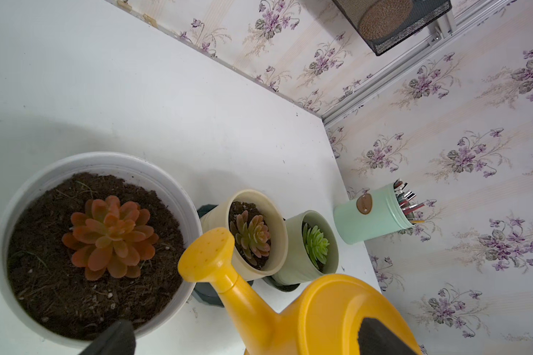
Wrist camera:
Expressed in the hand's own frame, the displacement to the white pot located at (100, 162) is 11.9cm to the left, 2.0cm up and 12.3cm forward.
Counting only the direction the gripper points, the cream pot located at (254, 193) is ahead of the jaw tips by 22.6cm.
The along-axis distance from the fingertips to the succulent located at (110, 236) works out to 8.0cm.
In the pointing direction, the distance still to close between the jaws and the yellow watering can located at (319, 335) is 3.4cm.
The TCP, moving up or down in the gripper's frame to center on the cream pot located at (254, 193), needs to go 5.8cm down.
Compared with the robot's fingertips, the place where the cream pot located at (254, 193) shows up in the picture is higher.
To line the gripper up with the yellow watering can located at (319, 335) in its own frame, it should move 4.3cm to the right and 5.3cm down.
